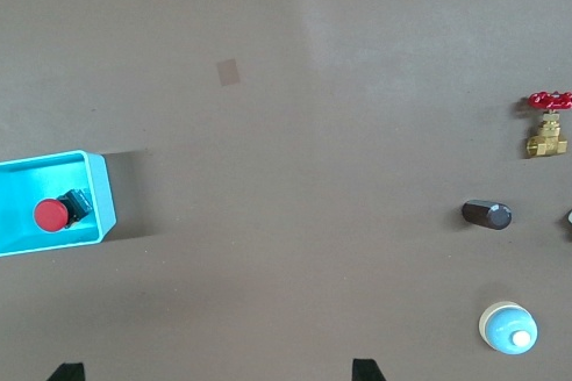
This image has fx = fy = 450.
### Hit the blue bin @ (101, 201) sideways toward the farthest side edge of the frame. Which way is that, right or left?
right

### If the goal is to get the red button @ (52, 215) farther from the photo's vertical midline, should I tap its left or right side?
right

